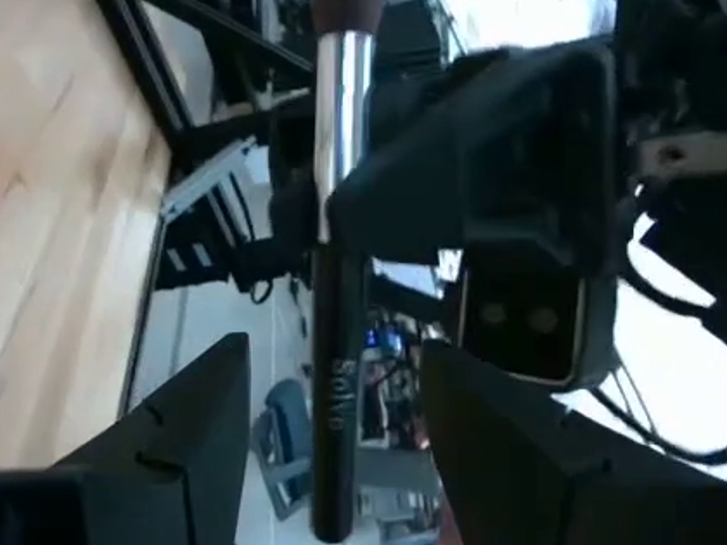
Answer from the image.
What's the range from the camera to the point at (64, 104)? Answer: about 43.5 cm
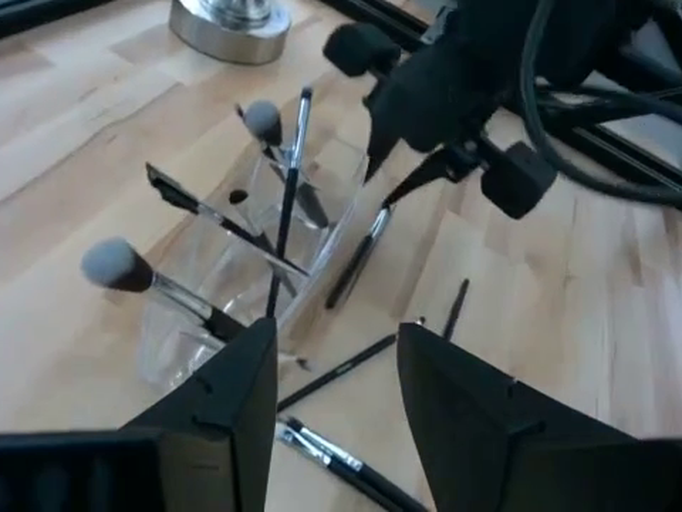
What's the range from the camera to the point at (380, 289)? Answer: about 35.9 cm
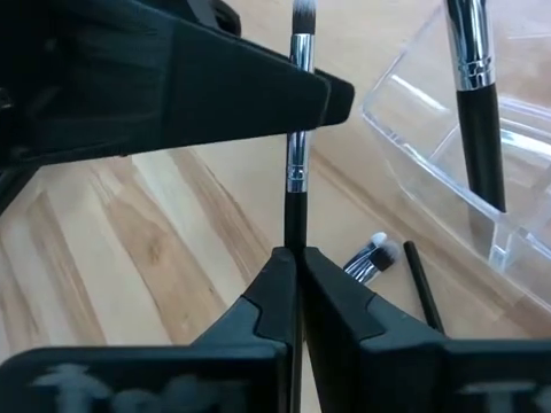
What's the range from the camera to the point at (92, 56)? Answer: about 8.3 cm
